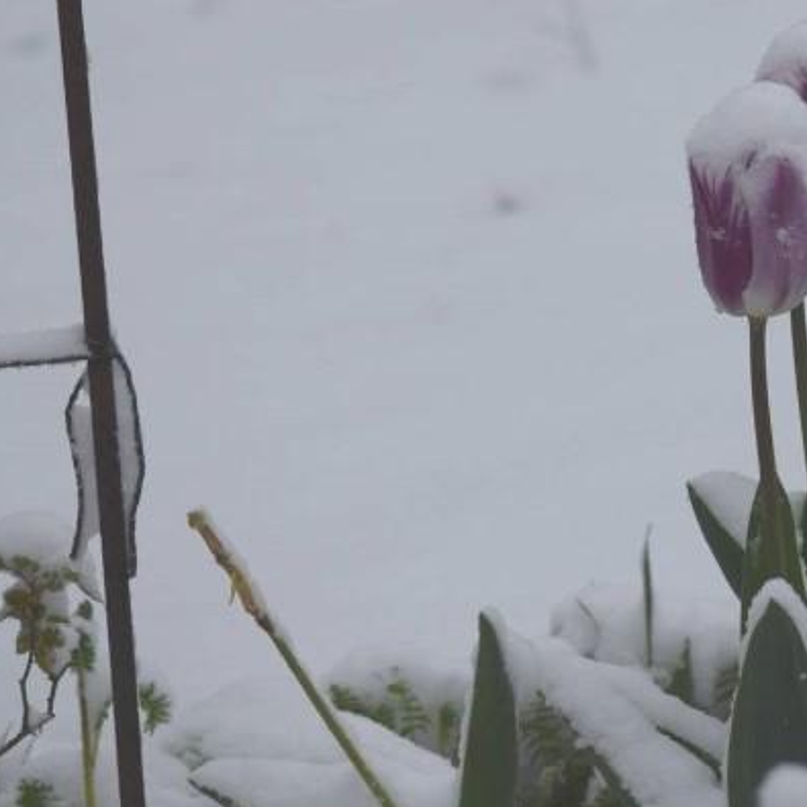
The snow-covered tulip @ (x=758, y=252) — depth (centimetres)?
83.0 cm
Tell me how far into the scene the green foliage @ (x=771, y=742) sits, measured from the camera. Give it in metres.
0.824 m
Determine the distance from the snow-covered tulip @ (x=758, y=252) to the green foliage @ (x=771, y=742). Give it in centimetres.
14.4 cm
